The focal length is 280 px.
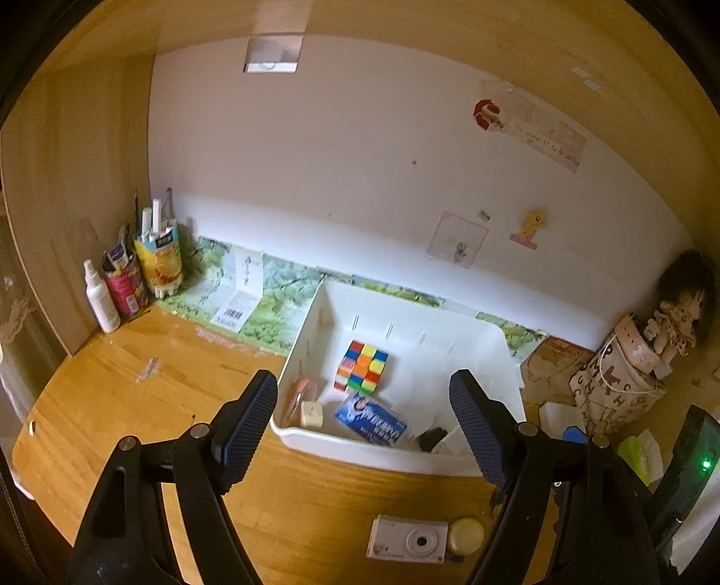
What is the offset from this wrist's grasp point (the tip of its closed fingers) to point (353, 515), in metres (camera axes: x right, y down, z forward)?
(-0.008, 0.211, 0.118)

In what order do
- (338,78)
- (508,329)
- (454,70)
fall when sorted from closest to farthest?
(454,70) → (338,78) → (508,329)

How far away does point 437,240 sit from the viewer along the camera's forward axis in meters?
0.373

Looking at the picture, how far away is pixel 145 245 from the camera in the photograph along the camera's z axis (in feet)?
1.128

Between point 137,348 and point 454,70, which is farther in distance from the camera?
point 137,348

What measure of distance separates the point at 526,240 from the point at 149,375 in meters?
0.586

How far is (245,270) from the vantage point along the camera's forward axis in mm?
463

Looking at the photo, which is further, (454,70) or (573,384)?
(573,384)

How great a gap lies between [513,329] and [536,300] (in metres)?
0.066

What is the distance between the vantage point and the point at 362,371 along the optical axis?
0.346 metres

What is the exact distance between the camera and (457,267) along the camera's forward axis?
0.391 meters

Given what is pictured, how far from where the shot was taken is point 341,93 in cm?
27.2

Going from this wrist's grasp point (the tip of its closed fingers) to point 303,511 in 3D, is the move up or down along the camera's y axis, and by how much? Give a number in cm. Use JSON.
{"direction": "down", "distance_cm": 20.2}

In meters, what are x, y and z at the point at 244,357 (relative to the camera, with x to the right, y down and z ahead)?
(-0.175, 0.086, 0.385)

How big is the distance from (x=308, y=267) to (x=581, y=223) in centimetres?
43.2

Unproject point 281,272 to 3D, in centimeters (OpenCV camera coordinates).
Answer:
(-13.3, -4.7, 45.1)

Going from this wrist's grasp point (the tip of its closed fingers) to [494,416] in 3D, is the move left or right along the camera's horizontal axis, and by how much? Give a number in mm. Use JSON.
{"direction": "right", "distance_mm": 46}

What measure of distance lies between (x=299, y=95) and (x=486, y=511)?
601 millimetres

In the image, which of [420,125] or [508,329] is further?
[508,329]

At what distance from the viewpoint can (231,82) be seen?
267 millimetres

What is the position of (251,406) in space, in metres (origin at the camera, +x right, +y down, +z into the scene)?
(-0.038, 0.037, 0.086)

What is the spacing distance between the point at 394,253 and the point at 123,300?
46.2cm

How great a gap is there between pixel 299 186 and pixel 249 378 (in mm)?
280

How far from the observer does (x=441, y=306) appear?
434 mm

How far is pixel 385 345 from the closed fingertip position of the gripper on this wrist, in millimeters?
337

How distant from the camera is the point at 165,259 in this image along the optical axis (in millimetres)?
383

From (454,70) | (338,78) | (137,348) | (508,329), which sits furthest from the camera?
(508,329)
